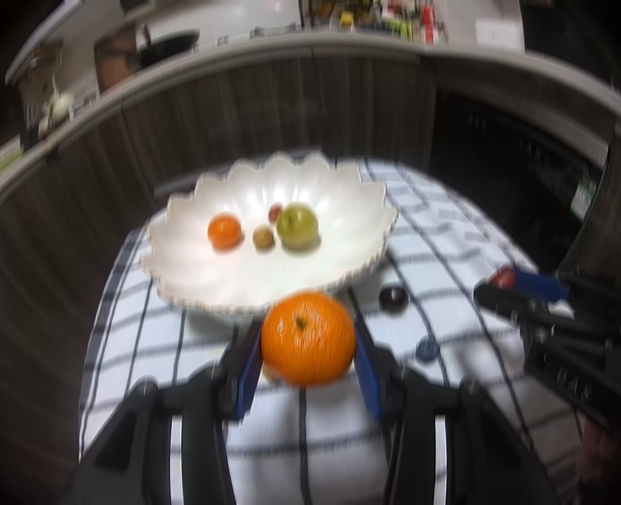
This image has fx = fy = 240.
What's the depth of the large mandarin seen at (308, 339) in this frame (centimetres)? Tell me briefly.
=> Around 9.4cm.
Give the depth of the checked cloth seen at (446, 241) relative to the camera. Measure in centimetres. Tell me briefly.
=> The checked cloth seen at (446, 241) sits about 26.7cm away.
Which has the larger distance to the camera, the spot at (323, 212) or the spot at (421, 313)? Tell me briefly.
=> It's the spot at (323, 212).
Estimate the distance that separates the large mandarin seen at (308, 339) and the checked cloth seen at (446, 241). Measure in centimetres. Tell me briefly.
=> Straight line: 25.5cm.
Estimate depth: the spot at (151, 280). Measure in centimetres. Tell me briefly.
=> It's about 27.3cm away.
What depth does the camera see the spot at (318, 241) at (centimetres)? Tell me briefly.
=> 28.8cm.
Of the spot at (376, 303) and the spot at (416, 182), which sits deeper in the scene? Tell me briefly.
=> I'd go with the spot at (416, 182).
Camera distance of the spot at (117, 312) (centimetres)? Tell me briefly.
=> The spot at (117, 312) sits about 23.4cm away.
